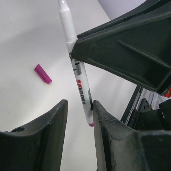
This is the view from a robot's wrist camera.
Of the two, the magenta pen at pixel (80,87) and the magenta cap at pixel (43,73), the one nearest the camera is the magenta pen.
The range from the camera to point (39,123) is 8.6 centimeters.
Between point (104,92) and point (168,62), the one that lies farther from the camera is point (104,92).
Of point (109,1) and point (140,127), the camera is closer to point (140,127).
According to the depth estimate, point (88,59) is 11.1 centimeters from the camera.
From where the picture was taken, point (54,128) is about 8.9 centimeters away.
